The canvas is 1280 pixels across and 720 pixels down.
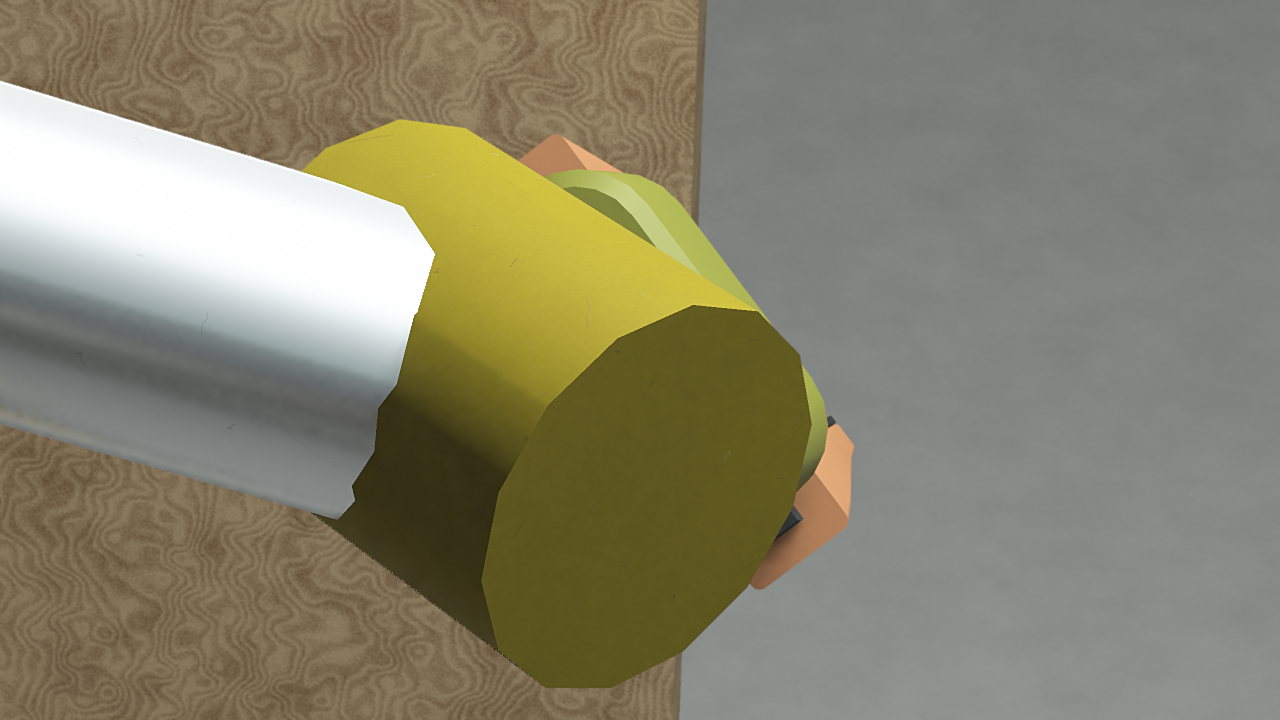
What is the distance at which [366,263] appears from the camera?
67.7 centimetres

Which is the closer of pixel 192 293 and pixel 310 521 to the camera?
pixel 192 293

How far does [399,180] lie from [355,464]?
50mm

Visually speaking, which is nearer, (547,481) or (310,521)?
(547,481)

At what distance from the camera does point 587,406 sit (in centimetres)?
66.1

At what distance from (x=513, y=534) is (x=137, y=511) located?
1576 millimetres

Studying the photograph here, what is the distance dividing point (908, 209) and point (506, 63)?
1.090m

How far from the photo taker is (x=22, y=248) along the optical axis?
2.168 ft

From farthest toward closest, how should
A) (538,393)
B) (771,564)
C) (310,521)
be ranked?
(310,521) → (771,564) → (538,393)

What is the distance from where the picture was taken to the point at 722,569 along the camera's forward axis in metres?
0.701

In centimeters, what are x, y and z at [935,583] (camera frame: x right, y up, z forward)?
(18.9, -14.3, 272.0)

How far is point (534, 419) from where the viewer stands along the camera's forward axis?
0.655 m

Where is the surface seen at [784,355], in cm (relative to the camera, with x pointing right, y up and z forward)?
(2.3, 0.1, 68.8)

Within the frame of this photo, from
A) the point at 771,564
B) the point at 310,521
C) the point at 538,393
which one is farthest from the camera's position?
the point at 310,521

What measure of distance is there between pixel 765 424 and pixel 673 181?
4.586 ft

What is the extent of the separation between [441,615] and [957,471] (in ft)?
2.202

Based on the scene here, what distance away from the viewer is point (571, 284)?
26.43 inches

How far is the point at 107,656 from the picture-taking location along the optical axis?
89.40 inches

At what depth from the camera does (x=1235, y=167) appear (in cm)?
318.0

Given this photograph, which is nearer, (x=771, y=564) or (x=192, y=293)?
(x=192, y=293)

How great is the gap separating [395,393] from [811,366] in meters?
2.265

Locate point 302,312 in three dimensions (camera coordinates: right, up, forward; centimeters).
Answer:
(-5.3, 0.7, 67.1)

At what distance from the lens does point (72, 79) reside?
6.832 ft
